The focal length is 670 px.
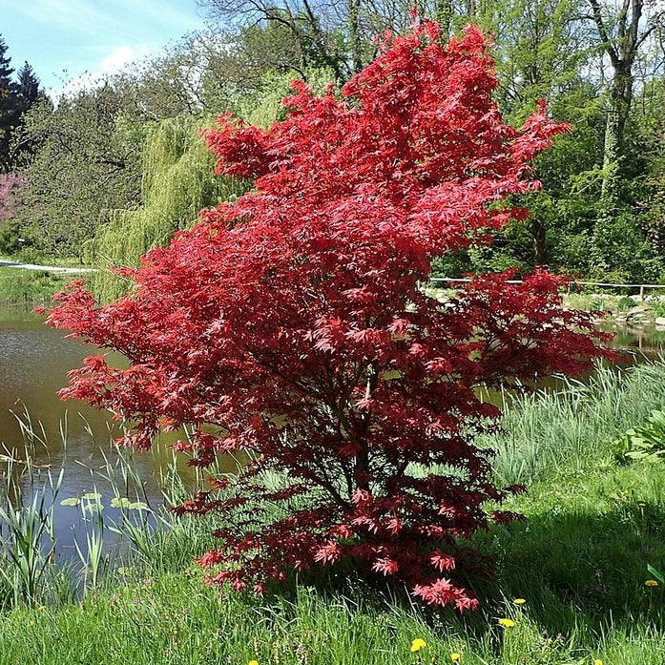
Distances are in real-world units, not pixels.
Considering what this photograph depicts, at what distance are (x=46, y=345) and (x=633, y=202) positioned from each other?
19.5m

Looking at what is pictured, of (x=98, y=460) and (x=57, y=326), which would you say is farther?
(x=98, y=460)

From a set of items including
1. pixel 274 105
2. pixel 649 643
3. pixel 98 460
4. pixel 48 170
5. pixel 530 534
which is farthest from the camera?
pixel 48 170

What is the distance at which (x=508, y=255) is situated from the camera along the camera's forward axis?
75.4 feet

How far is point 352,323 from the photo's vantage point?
2936 mm

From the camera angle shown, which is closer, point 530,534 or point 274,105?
point 530,534

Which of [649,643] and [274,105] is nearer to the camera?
[649,643]

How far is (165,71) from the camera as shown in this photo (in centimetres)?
2059

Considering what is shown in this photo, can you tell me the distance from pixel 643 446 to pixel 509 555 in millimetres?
2495

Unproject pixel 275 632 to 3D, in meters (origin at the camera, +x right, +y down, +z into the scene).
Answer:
(-0.27, 1.40, 3.13)

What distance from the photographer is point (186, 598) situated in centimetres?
354

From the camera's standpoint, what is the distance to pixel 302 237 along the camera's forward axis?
2.85m

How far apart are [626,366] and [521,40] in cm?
1328

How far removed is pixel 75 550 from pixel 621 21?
77.3 ft

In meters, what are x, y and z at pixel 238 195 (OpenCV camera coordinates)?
(-1.79, -2.61, 12.71)

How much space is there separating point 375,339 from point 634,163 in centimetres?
2428

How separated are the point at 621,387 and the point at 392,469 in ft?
16.2

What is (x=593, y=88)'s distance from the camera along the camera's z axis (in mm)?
22950

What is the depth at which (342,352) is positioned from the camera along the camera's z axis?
316 cm

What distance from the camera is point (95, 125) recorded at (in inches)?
779

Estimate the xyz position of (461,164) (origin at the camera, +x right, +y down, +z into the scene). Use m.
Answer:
(0.67, -0.87, 3.48)

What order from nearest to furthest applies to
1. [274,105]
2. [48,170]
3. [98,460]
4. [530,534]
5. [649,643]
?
[649,643]
[530,534]
[98,460]
[274,105]
[48,170]

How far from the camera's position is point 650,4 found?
22624 mm
